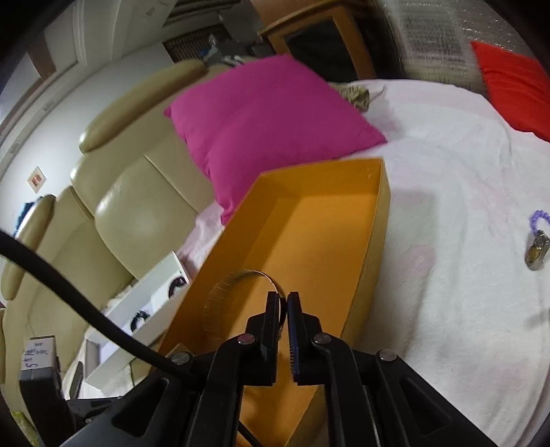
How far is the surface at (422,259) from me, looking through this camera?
Relative to the camera, the surface at (422,259) sits at a depth of 7.1 in.
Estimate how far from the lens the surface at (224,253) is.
Measured from the camera, the surface at (224,253) is 10.9 in away.
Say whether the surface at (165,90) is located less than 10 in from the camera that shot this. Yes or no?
no
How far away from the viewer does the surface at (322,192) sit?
The camera is separated from the surface at (322,192) by 11.5 in.
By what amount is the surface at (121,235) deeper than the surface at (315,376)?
How much farther the surface at (121,235) is than the surface at (315,376) from the camera: 13.4 in.
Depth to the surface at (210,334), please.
Along the camera's viewing axis, the surface at (210,334) is 9.9 in out.
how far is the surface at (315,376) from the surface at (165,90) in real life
A string stretched from the surface at (165,90) to the surface at (315,376) would measure 29.6 in.
